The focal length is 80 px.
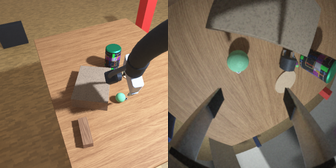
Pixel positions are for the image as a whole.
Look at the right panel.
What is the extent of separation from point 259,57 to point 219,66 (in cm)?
8.8

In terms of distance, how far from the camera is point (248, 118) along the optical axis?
0.289 meters

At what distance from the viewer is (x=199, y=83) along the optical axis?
15.7cm

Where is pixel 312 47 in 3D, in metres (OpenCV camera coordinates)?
(0.204, -0.127, 0.214)

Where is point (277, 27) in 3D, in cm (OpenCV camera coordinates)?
(3.5, -8.4, 10.0)

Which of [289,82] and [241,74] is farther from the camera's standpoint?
[289,82]

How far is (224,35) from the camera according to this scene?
0.415 ft

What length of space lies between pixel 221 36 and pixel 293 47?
13.3 cm

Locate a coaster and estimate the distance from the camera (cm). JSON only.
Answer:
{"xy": [284, 81], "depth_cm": 24.4}

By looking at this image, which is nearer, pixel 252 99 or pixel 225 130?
pixel 252 99

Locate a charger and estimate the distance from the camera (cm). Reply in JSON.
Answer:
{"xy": [288, 62], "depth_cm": 17.0}

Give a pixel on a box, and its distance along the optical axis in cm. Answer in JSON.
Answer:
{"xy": [268, 21], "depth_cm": 9.1}

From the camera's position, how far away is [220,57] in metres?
0.147

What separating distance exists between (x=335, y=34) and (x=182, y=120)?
30.02 inches

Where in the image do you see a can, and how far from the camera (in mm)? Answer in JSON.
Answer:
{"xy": [319, 65], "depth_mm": 157}

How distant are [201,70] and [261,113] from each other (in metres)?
0.255

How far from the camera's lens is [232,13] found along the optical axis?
2.86 inches

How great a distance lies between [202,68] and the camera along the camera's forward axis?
0.472 ft

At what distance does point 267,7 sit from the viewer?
0.254 ft

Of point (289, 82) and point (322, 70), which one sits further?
point (289, 82)

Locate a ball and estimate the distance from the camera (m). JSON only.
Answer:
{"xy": [237, 60], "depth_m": 0.125}

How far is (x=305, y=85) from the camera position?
319 mm
